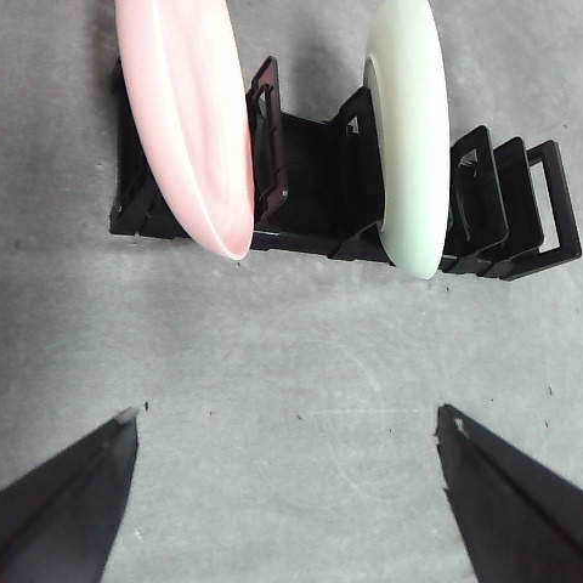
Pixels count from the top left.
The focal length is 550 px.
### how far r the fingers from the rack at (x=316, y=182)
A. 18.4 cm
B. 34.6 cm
B

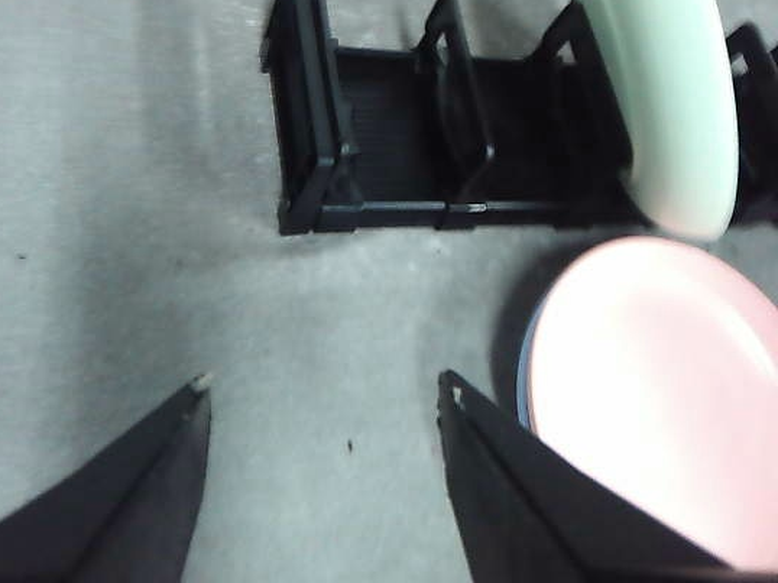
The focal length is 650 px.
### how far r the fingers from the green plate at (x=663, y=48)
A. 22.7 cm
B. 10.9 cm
A

